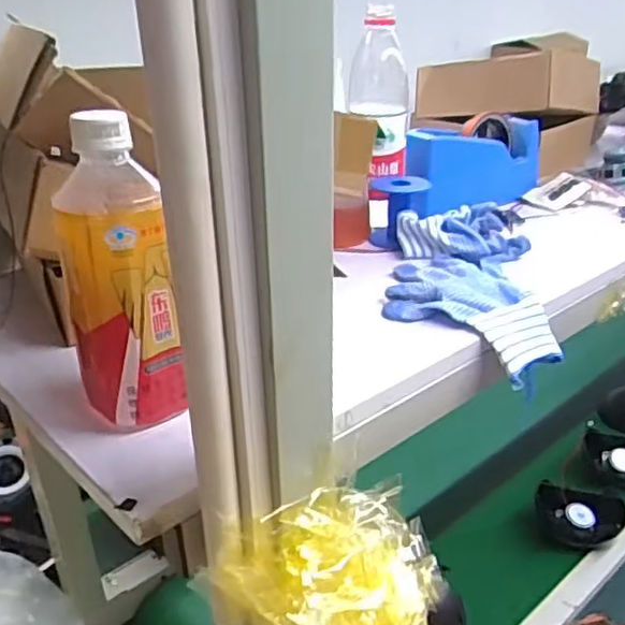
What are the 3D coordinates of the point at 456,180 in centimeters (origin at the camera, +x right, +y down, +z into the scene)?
(16.9, -15.3, 79.1)

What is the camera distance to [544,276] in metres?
0.625

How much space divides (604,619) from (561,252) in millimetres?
461

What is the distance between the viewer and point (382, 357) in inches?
20.52

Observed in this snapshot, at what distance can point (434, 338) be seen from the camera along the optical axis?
53.3cm

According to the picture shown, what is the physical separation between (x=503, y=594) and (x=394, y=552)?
712mm

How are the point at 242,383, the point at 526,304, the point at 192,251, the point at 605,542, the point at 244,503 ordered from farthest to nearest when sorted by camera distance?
the point at 605,542
the point at 526,304
the point at 244,503
the point at 242,383
the point at 192,251

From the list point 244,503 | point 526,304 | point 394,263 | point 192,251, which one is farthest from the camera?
point 394,263

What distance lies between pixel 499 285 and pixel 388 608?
0.358 metres

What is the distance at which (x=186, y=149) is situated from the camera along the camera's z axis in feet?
0.873

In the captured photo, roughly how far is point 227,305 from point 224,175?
0.058 m

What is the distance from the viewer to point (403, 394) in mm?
478

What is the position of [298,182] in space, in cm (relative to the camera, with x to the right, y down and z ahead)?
(-0.6, -5.5, 29.1)

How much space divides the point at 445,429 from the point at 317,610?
0.885 meters

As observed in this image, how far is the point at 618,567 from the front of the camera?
0.935 metres

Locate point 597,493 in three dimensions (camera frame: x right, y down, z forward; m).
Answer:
(0.431, 0.273, 0.988)

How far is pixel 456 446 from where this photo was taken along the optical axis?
3.810ft

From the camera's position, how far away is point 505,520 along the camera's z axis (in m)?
0.991

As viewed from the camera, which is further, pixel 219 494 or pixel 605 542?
pixel 605 542

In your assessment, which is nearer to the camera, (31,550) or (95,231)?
(95,231)

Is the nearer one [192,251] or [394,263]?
[192,251]

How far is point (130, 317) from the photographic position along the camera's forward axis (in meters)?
0.394

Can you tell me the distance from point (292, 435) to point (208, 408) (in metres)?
0.051
